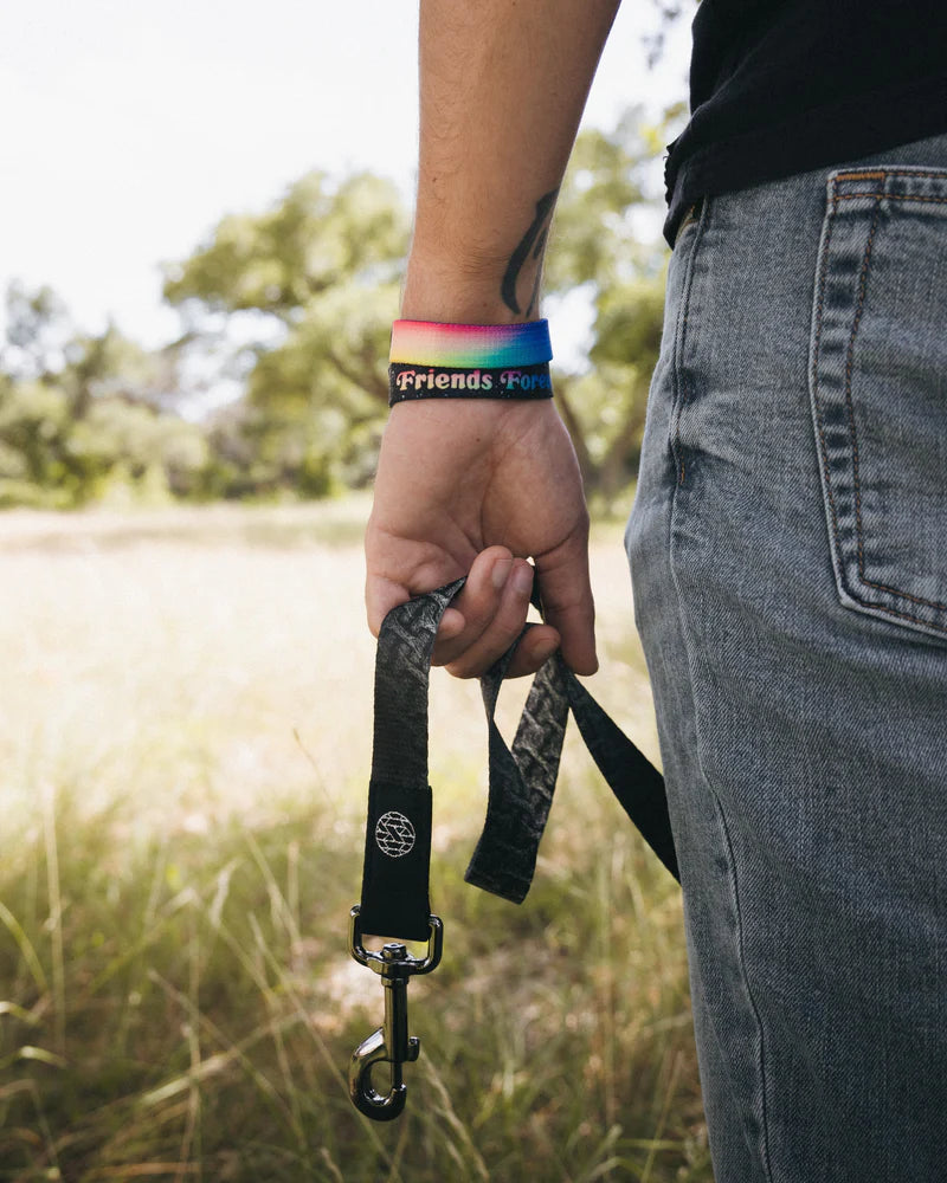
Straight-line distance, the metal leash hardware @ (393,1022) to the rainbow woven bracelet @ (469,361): 27.0 centimetres.
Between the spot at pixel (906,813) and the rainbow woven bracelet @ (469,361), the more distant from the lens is the rainbow woven bracelet @ (469,361).
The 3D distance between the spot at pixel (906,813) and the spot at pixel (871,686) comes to 4.0 centimetres.
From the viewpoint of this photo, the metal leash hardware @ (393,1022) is 48.5 centimetres away.
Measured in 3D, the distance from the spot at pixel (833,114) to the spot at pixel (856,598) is 15.4 centimetres.
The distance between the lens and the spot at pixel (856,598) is 38.7 centimetres.
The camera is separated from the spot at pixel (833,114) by 39.1 centimetres.
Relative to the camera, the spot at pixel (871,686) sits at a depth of 38.7 centimetres.
